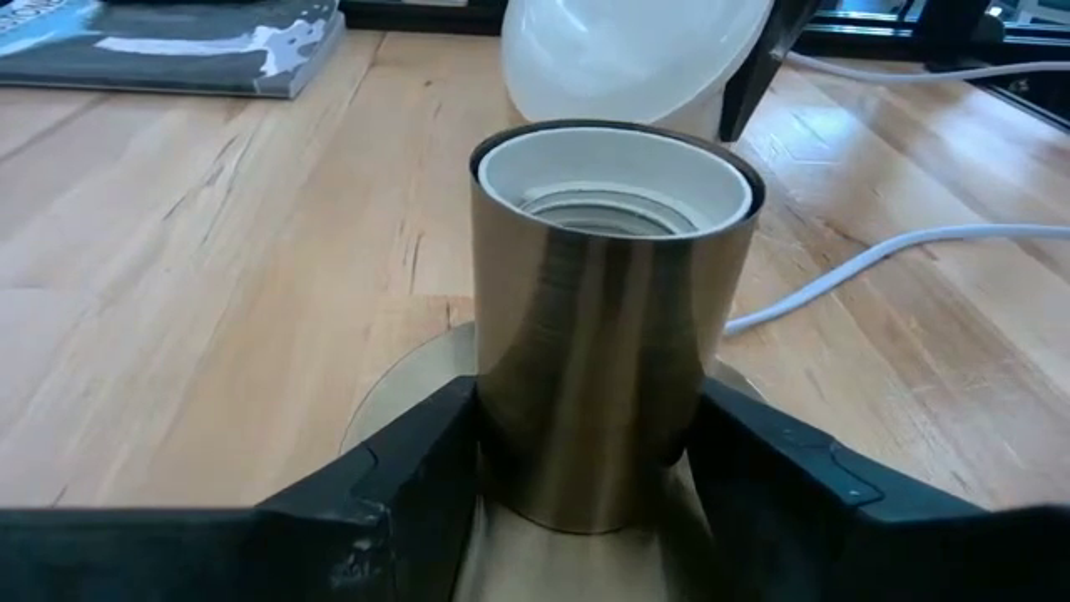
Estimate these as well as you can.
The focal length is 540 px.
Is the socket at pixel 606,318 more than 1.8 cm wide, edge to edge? yes
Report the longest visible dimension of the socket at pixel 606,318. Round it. around 8 cm
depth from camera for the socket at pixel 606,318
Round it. around 7 cm
